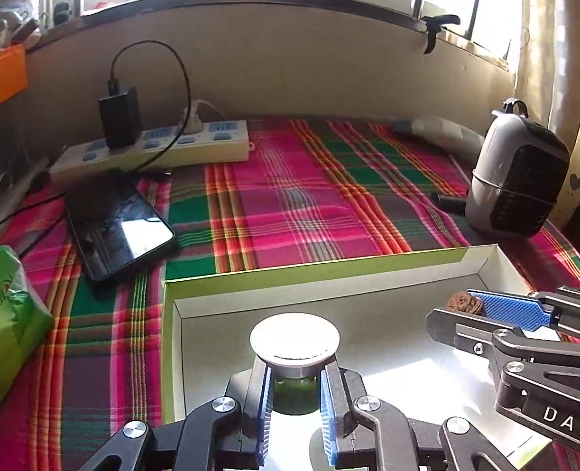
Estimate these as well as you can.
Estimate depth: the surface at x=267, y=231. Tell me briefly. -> Depth: 233 mm.
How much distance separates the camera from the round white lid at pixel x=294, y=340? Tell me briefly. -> Looks like 103 mm.
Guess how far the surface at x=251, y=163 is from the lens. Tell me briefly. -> 323 mm.
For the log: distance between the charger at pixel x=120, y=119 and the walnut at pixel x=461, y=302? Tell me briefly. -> Looks like 361 mm.
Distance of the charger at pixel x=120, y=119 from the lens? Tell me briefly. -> The charger at pixel x=120, y=119 sits about 276 mm away.
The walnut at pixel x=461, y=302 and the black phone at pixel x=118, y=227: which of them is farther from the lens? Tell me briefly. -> The black phone is further away.
